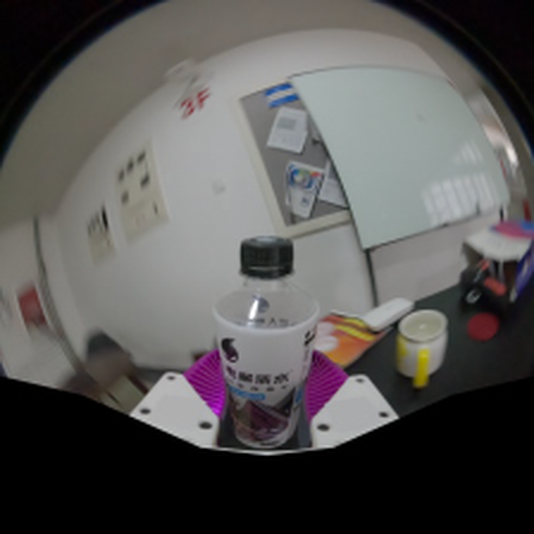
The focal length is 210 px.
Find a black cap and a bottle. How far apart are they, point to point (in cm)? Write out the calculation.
Black cap: at (265, 256), depth ≈ 9.7 cm
Bottle: at (265, 346), depth ≈ 9.1 cm
Offset in the image plane ≈ 4.2 cm
Depth offset = 9.7 − 9.1 = 0.6 cm
Straight-line distance = √(offset in the image plane² + depth offset²) = √(4.2² + 0.6²) = 4.2 cm
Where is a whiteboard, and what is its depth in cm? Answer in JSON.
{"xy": [406, 148], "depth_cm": 60.0}
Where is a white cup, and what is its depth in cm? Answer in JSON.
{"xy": [423, 332], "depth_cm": 24.3}
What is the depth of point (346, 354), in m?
0.38
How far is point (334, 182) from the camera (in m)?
1.06
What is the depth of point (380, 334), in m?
0.39
